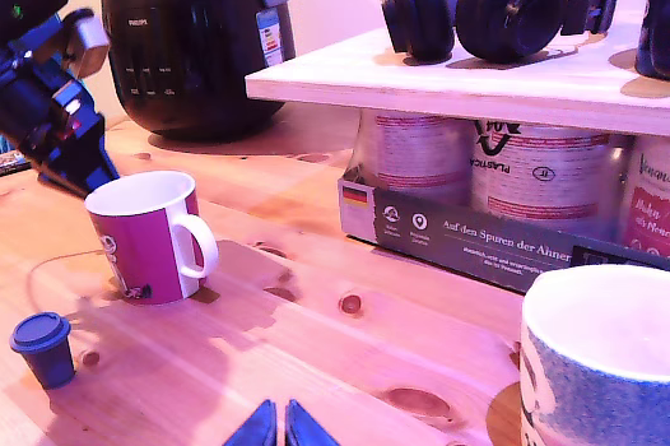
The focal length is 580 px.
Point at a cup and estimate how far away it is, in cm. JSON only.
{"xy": [149, 235], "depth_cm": 42.7}
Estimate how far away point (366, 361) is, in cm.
37.4
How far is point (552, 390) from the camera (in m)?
0.248
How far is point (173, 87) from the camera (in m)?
0.754
